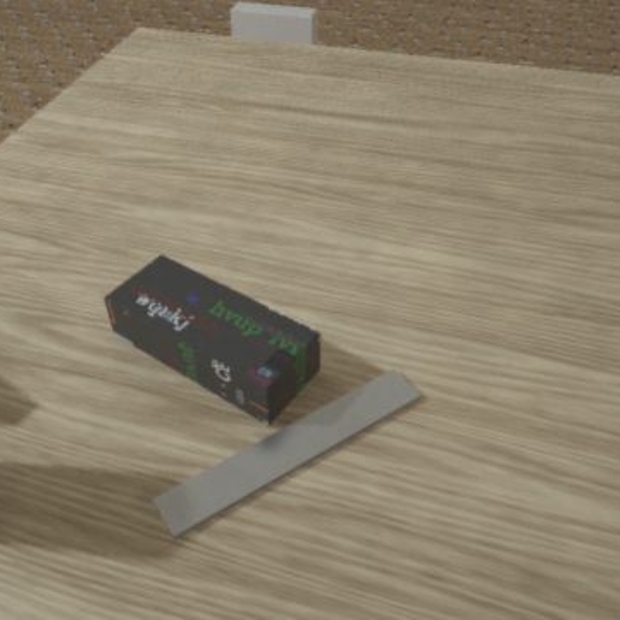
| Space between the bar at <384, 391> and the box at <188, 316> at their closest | 9 millimeters |
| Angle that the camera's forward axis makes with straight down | 46 deg |
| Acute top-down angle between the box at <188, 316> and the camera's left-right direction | 34 deg |
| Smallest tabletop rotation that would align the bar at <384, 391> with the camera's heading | 55 deg |
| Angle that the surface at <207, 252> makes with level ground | 0 deg |
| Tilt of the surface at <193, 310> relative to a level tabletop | 0 deg |
